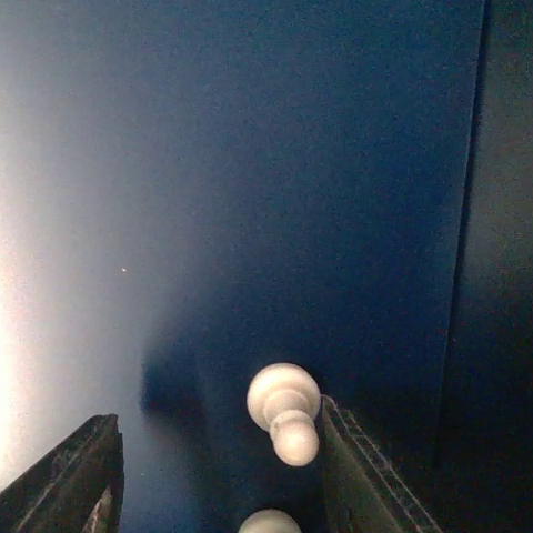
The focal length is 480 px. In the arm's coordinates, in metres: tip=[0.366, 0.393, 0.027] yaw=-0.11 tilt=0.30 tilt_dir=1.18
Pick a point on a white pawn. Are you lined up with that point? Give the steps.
White pawn: at (284, 389)
Going straight down, the gripper lands at: (228, 412)
Offset right in the image: about 0.011 m
Offset up in the image: about 0.008 m
Image right, in the arm's axes = (cos(yaw), sin(yaw)) = (cos(-0.11), sin(-0.11)) = (0.994, -0.110)
Image up, in the arm's axes = (-sin(yaw), cos(yaw)) = (0.110, 0.994)
Move = offset right * image right + offset up * image up = 0.011 * (0.994, -0.110) + 0.008 * (0.110, 0.994) = (0.012, 0.007) m
New position = tip + move = (0.366, 0.393) + (0.012, 0.007) = (0.378, 0.400) m
Distance to move = sqrt(0.012^2 + 0.007^2) = 0.014 m
Lined up (within 0.02 m)? 0.014 < 0.02, so yes
